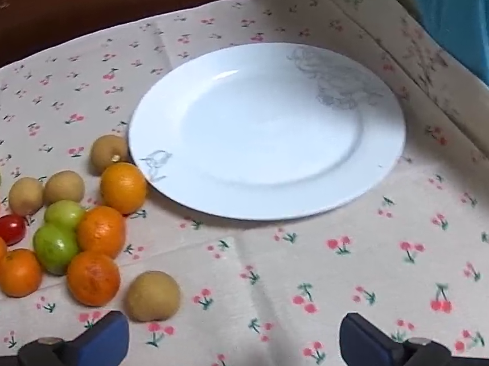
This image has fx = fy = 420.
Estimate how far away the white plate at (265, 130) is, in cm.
31.2
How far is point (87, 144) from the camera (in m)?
0.334
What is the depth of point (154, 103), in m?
0.334
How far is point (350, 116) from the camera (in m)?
0.308
